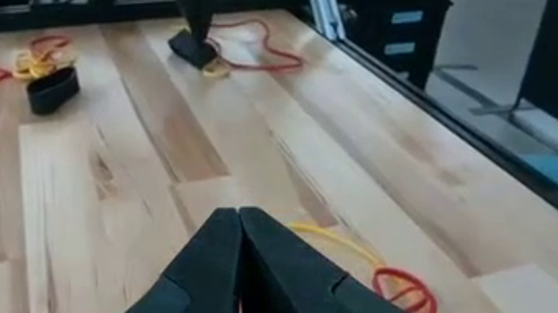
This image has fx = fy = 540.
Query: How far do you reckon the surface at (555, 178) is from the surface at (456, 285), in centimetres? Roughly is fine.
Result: 14 cm
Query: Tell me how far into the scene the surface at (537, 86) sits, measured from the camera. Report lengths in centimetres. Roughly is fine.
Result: 222 cm
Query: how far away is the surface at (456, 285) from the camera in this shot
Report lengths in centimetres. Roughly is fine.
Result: 29 cm
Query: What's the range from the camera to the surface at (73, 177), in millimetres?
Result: 330 mm
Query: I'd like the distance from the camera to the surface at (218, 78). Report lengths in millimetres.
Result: 470 mm
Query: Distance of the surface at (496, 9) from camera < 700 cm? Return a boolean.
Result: True
